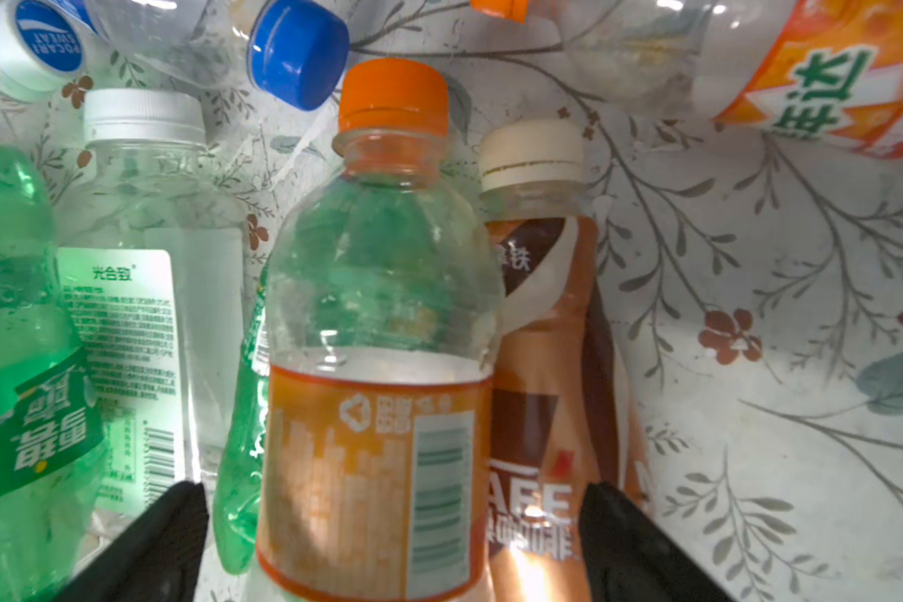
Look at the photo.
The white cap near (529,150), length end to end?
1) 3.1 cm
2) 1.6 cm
1)
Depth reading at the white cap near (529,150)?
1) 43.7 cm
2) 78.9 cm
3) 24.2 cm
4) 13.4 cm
4)
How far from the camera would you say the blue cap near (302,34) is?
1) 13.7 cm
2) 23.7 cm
1)
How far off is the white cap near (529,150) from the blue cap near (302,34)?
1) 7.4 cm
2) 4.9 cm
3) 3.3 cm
1)
